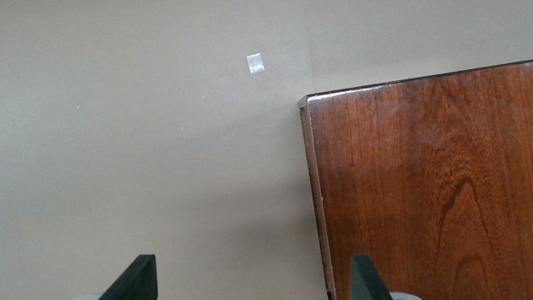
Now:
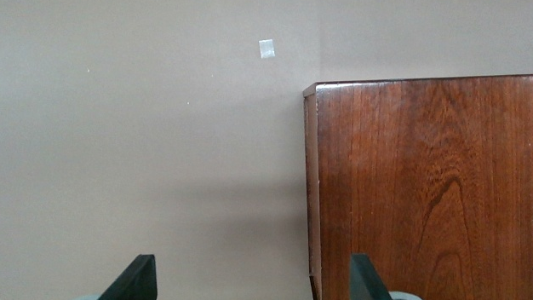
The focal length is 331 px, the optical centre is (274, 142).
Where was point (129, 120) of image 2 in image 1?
[124, 152]
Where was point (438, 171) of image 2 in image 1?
[448, 173]
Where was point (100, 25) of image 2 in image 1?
[84, 60]
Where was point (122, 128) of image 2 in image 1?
[117, 160]
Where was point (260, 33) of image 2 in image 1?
[246, 48]
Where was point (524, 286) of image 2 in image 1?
out of view
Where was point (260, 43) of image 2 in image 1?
[248, 58]
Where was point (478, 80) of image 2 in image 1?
[478, 72]
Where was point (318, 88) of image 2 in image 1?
[309, 100]
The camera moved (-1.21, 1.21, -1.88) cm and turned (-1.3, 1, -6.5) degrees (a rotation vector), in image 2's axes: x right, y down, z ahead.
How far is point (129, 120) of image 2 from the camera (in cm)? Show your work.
Match in image 1: (124, 152)
Lens distortion: small
With the camera's turn undone = (124, 152) rotated by (1.3, -1, 6.5) degrees = (117, 127)
Shift in x = 117 − 129 = -12 px
Pixels from centre = 117 − 274 = -157 px
Depth = (focal length × move right − pixels from centre × move ahead) ÷ shift = (331 × (-1.21) − (-157) × (-1.88)) ÷ (-12) = (-400.51 − 295.16) ÷ (-12) = -695.67 ÷ (-12) = 58.0 cm
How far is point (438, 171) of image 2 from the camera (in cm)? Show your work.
Match in image 1: (448, 173)
Lens distortion: small
With the camera's turn undone = (448, 173) rotated by (1.3, -1, 6.5) degrees = (436, 184)
Shift in y = 184 − 171 = 13 px
Pixels from centre = 184 − 142 = 42 px
Depth = (focal length × move down − pixels from centre × move ahead) ÷ shift = (331 × 1.21 − 42 × (-1.88)) ÷ 13 = (400.51 − (-78.96)) ÷ 13 = 479.47 ÷ 13 = 36.9 cm
